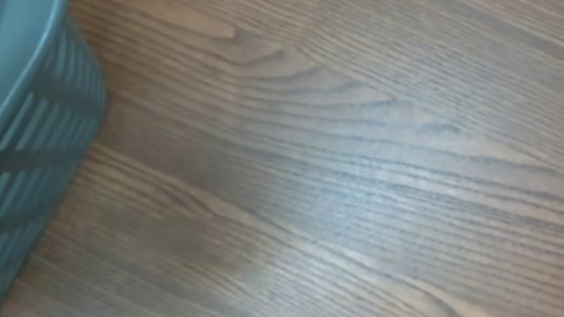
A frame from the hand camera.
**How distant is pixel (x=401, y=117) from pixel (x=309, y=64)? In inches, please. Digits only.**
3.2

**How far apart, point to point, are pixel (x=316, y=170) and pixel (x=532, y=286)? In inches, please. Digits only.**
7.3

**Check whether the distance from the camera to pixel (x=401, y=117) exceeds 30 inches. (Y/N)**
N

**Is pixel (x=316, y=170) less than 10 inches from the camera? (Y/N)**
N

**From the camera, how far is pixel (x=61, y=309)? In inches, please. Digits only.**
16.8

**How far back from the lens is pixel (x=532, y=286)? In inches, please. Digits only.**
17.5

